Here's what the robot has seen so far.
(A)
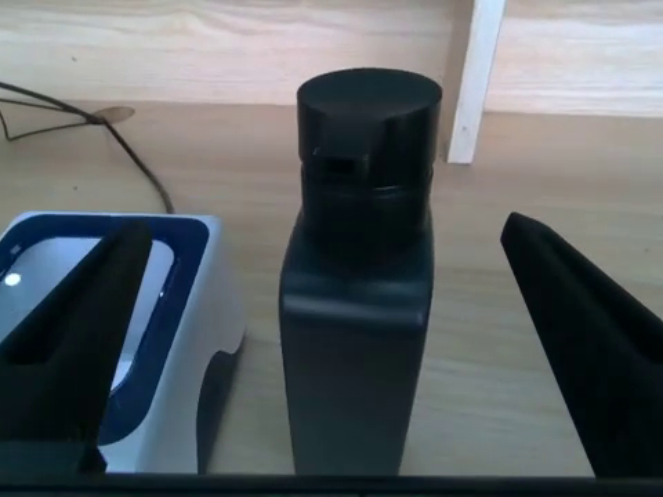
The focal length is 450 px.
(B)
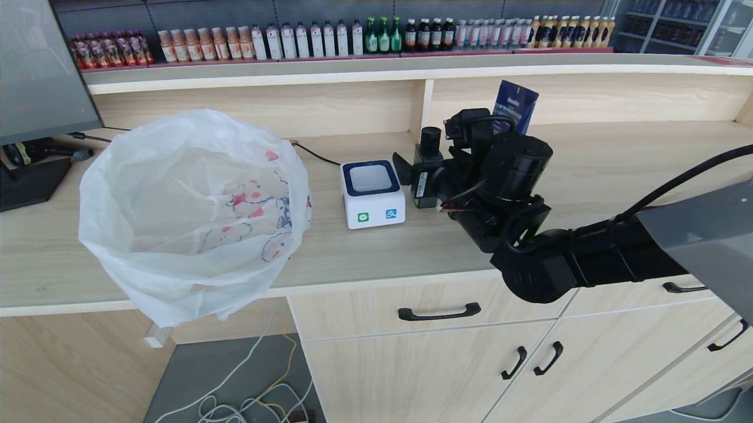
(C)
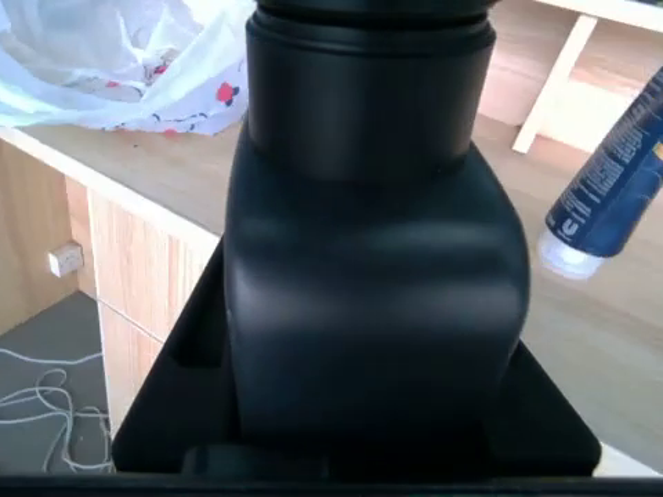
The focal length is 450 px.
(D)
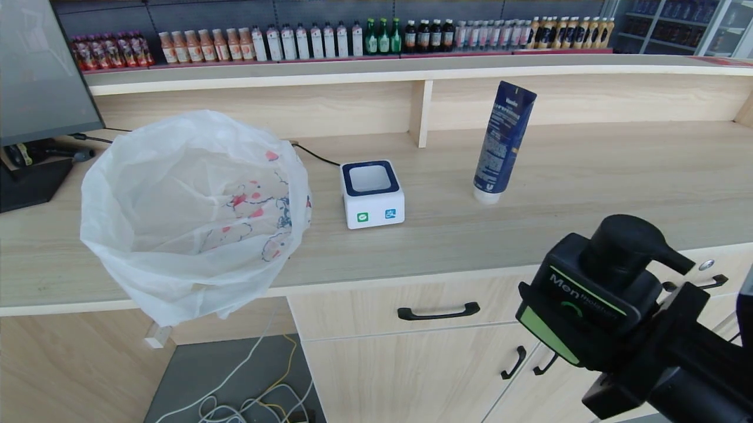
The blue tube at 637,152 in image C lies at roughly 8.7 inches from the camera.
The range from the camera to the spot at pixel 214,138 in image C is 16.2 inches.
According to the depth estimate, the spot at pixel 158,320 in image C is 15.1 inches from the camera.
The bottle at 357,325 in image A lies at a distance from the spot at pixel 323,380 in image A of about 0.9 inches.
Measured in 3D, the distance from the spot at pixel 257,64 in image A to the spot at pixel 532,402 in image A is 14.5 inches.
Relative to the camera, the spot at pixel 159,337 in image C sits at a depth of 15.6 inches.
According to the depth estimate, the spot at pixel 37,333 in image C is 47.6 inches from the camera.
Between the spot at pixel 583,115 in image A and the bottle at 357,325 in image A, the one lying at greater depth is the spot at pixel 583,115 in image A.
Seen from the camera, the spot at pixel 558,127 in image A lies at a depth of 15.1 inches.
